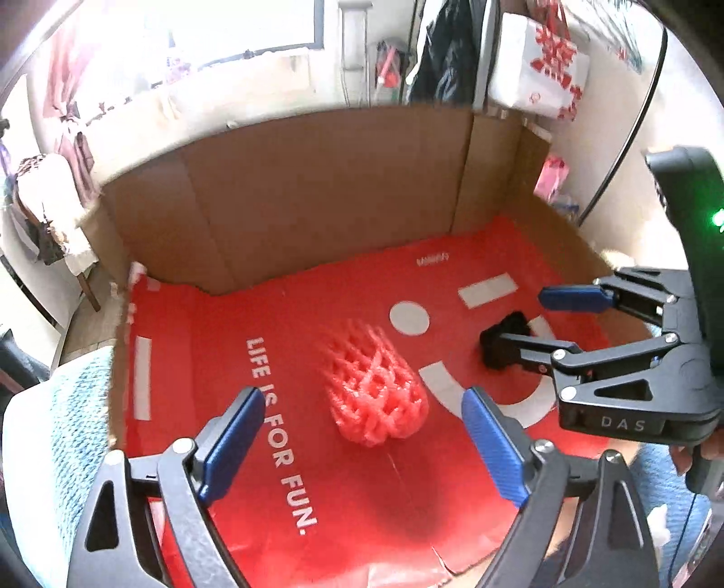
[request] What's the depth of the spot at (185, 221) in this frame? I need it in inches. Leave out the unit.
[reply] 6.0
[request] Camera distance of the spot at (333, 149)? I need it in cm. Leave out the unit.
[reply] 15.9
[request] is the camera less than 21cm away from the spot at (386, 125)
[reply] yes
